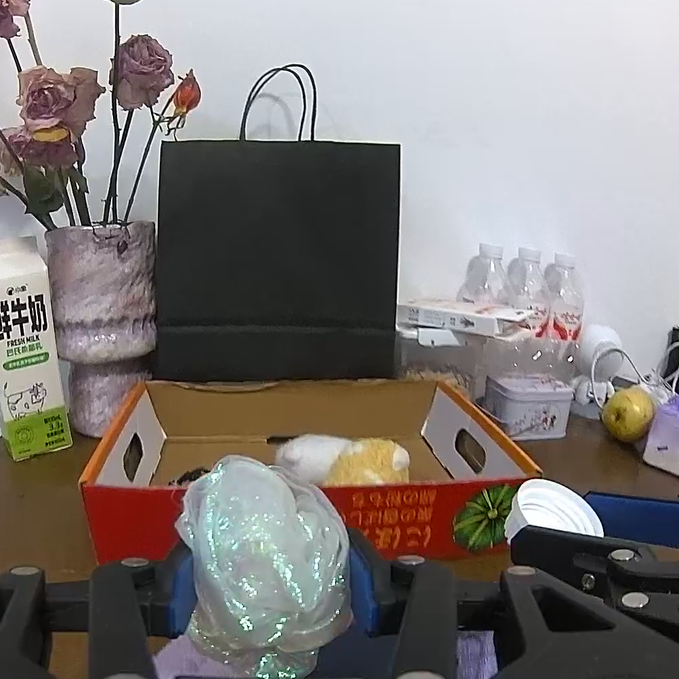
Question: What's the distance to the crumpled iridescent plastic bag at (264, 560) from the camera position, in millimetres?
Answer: 123 mm.

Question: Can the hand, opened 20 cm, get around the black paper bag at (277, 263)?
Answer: No.

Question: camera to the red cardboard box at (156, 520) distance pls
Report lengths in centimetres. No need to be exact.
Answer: 33 cm.

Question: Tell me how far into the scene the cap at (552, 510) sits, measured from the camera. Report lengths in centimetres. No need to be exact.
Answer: 17 cm.

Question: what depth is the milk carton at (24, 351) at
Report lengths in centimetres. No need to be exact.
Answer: 47 cm.

